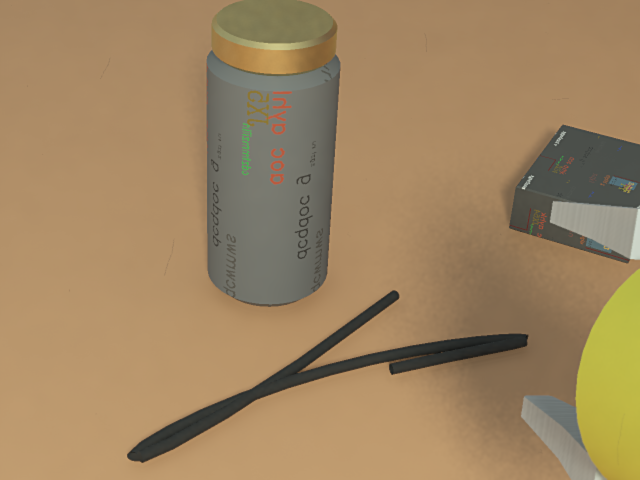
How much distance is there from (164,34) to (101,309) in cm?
32.8

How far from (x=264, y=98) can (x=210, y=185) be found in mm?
63

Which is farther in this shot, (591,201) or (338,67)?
(591,201)

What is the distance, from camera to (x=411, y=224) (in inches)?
24.96

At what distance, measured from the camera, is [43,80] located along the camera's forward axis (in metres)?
0.76

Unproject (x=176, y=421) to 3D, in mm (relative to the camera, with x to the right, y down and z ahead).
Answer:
(-60, 76, 487)

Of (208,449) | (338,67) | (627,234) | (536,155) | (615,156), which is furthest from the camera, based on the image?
(536,155)

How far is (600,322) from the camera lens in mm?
257

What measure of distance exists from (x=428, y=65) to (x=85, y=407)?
0.41 metres

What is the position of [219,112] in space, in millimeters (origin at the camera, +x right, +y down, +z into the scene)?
(-44, -56, 512)

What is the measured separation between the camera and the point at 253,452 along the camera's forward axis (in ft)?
1.58

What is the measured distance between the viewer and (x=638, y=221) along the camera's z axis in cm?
26.9

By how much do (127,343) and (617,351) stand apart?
326 millimetres

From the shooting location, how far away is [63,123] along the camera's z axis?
0.71 metres

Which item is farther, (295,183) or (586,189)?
(586,189)

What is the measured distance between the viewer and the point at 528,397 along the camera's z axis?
328mm

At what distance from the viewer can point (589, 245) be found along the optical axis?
0.62 meters
